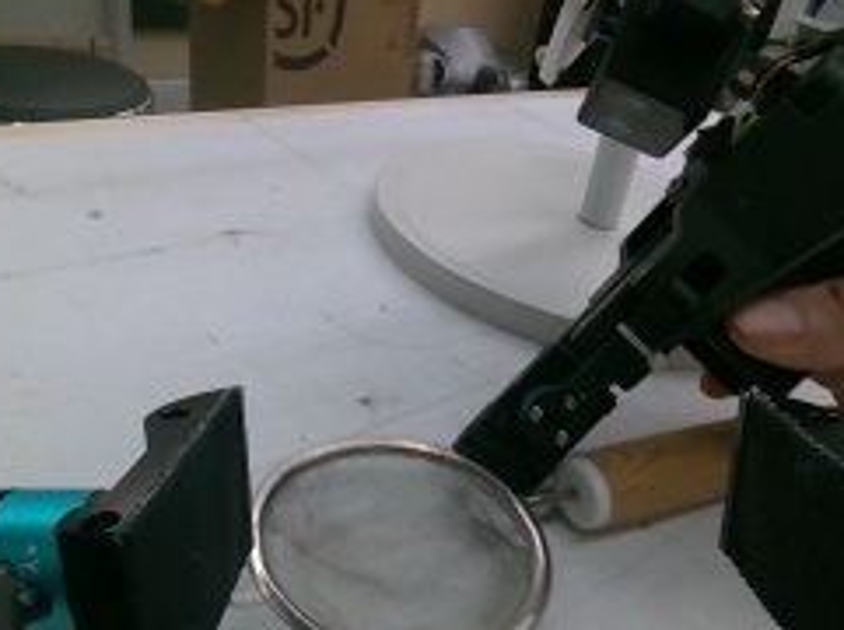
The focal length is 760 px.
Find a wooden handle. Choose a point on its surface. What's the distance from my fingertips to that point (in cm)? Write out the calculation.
Where the fingertips would meet: pixel (481, 456), depth ≈ 11.4 cm
Wooden handle: pixel (632, 484), depth ≈ 20.4 cm
Forward = object depth - fingertip depth = 20.4 - 11.4 = 9.0 cm
Right of the fingertips ≈ 4.8 cm
Down from the fingertips ≈ 1.4 cm
Total distance = √(forward² + right² + down²) = √(9.0² + 4.8² + 1.4²) = 10.3 cm
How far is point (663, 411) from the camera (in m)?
0.261
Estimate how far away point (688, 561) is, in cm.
20.5
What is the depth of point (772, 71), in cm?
18.5
